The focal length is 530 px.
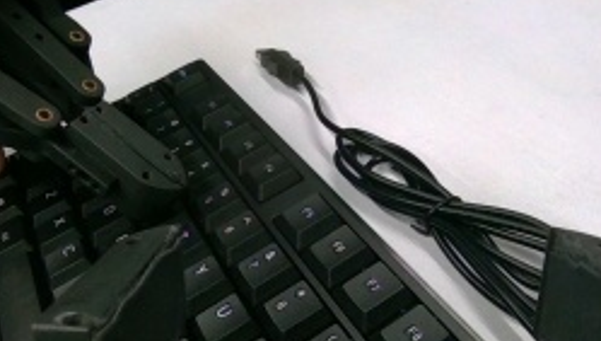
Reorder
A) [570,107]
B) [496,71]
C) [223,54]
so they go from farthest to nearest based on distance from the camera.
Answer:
[223,54]
[496,71]
[570,107]

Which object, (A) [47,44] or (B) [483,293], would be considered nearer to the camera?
(B) [483,293]

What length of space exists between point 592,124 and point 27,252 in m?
0.23

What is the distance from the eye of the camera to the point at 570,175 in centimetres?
19.6

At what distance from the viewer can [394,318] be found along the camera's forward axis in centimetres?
14.4

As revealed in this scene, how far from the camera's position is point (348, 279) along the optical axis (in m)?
0.16

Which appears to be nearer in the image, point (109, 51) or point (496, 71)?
point (496, 71)

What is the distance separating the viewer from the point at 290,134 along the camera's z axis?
0.25m

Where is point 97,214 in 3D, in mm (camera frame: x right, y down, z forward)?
(-78, 17, 203)

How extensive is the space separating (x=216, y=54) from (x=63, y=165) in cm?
15.7

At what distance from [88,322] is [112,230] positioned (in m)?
0.14

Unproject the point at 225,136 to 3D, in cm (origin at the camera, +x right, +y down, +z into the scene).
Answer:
(-3.1, -1.4, 21.9)

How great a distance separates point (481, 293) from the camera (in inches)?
6.44

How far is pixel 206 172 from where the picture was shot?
0.20 meters

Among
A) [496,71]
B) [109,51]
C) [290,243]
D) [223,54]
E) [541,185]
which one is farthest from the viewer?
[109,51]

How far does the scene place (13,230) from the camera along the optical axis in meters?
0.21

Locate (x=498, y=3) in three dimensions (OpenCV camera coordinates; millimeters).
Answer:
(110, -92, 298)

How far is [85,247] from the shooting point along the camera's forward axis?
0.19 m

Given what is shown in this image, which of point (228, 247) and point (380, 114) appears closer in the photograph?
point (228, 247)

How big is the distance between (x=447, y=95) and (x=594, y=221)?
92mm

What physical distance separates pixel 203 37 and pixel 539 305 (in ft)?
0.94

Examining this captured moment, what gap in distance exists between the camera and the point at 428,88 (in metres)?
0.25

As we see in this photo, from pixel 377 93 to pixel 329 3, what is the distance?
105 mm
